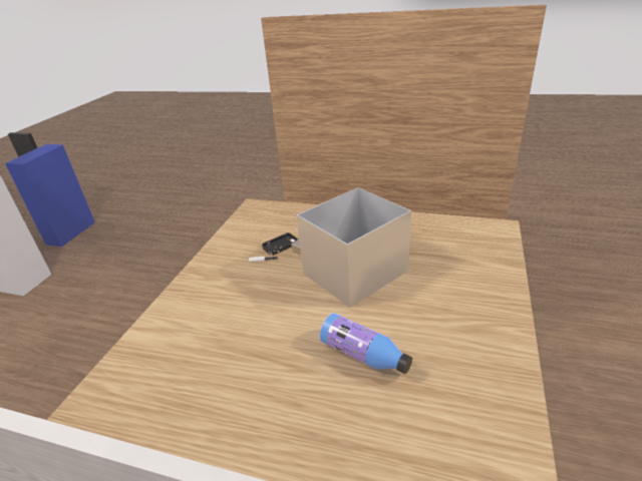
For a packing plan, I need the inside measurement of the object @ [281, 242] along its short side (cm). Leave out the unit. 4.4
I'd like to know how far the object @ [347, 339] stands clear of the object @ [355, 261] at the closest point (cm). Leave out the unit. 6.2
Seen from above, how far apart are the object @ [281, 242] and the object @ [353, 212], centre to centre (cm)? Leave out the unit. 21.2
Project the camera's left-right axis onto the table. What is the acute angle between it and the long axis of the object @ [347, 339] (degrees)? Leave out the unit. 37
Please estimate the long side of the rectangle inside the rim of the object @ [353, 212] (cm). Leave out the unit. 16.5
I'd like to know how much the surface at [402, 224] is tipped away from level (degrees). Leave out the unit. 90
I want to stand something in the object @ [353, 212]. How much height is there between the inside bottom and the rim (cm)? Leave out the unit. 14.6
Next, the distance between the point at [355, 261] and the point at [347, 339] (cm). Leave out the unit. 15.2
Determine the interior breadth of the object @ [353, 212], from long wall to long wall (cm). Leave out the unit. 14.8
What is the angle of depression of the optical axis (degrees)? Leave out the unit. 33
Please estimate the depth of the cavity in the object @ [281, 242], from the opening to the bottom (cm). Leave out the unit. 0.8
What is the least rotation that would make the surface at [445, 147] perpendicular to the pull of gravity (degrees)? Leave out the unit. 90
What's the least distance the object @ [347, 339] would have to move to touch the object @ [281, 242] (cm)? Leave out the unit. 29.2
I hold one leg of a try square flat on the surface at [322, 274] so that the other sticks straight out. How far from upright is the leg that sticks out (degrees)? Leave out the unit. 90
